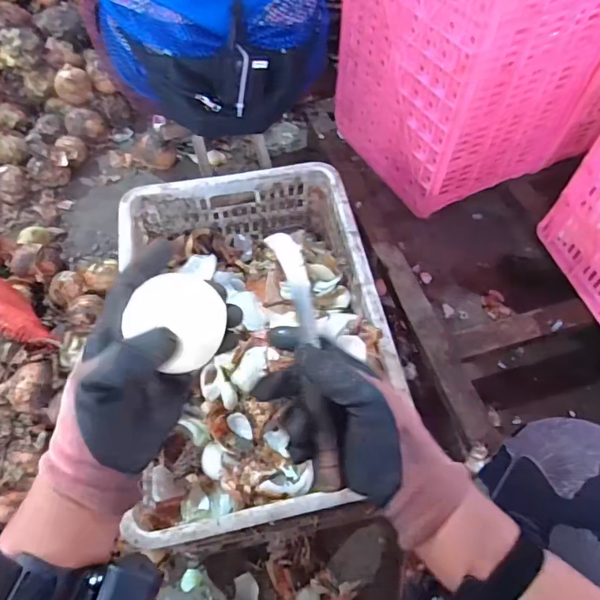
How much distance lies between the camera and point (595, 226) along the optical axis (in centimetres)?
78.8

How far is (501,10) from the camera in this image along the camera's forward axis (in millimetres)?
581

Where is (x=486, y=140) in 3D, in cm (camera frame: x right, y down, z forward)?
(32.1, -27.3, 80.9)

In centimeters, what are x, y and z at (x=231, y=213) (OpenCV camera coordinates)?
(-12.2, -15.5, 84.1)

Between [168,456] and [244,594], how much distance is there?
0.848 ft

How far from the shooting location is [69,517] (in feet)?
0.985

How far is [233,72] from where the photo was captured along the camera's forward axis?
2.474 ft

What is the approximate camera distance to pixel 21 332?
79.7 cm

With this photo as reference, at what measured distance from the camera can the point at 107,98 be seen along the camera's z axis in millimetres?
1140

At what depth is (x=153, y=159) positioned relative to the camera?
109.5 centimetres

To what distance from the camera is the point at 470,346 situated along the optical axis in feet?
2.542

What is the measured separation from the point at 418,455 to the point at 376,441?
0.029 meters

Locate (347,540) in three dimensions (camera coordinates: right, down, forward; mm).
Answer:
(77, 387, 758)

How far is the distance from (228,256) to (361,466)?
1.822 ft

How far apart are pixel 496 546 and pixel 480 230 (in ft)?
3.056

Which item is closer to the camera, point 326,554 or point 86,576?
point 86,576

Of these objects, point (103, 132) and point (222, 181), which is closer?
point (222, 181)

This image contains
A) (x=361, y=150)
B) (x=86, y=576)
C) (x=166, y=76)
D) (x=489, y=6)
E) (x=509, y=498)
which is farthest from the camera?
(x=361, y=150)

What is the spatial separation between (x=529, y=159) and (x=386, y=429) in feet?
2.682

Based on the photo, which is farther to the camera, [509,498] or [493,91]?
[493,91]

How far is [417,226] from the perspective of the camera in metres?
1.067

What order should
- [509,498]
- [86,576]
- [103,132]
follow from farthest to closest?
1. [103,132]
2. [509,498]
3. [86,576]

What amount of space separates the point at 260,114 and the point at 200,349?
2.071 feet
